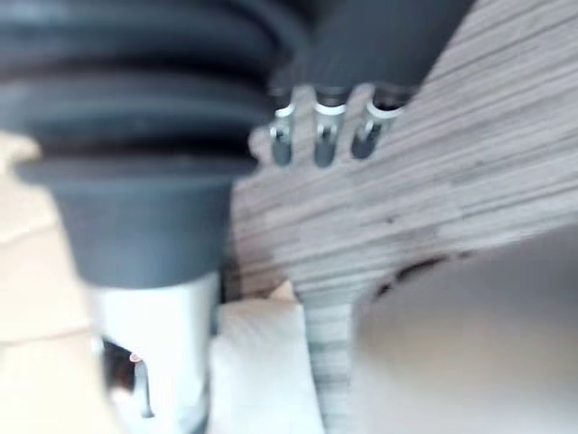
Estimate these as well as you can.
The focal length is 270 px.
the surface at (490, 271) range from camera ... 8.0 centimetres
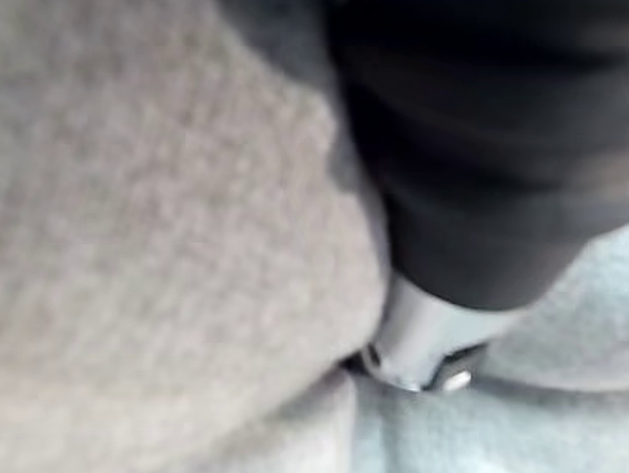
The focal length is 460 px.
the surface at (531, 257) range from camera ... 6.3 centimetres
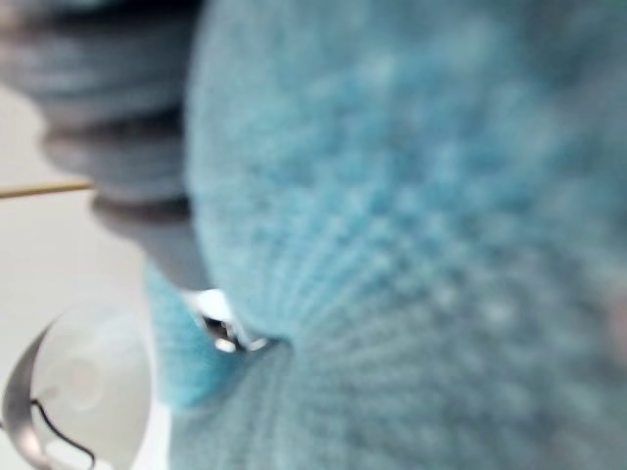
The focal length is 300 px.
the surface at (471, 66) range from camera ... 3.2 centimetres
